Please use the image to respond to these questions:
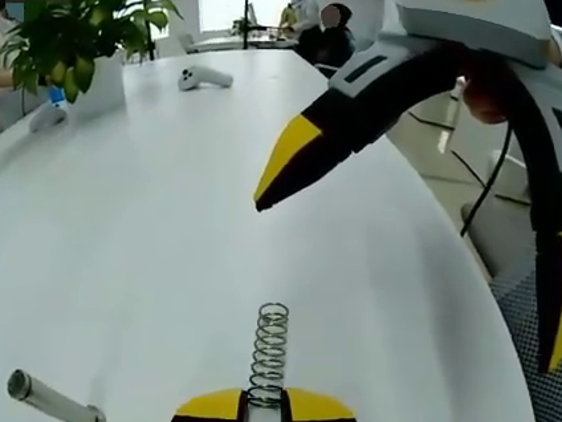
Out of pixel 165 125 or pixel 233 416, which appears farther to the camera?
pixel 165 125

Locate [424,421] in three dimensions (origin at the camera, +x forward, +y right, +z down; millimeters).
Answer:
(96, 74, 99)

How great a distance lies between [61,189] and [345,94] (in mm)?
314

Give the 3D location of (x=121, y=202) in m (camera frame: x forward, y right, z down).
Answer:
(0.229, -0.146, -0.013)

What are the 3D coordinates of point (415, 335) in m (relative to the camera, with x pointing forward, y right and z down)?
(0.137, 0.079, 0.068)

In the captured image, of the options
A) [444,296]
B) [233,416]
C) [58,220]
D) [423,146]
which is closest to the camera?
[233,416]

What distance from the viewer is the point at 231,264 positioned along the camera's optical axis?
17.4 cm

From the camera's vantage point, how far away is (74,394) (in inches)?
3.71

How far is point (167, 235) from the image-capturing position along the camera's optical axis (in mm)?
195

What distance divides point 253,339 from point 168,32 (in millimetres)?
4704

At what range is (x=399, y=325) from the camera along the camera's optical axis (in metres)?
0.14

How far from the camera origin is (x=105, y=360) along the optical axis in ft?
0.38

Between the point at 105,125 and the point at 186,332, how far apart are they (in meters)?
0.46

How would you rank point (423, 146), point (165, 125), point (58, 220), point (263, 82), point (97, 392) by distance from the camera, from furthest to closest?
point (423, 146)
point (263, 82)
point (165, 125)
point (58, 220)
point (97, 392)

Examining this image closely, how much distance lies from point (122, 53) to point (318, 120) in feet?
1.92

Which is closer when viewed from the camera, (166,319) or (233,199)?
(166,319)

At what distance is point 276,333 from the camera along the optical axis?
13.7cm

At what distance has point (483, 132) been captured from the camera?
1.91m

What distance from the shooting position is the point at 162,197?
0.769 ft

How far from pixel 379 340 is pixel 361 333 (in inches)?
0.45

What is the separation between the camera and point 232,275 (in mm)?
168

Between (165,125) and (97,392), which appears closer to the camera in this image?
(97,392)

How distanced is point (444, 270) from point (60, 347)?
0.27 m
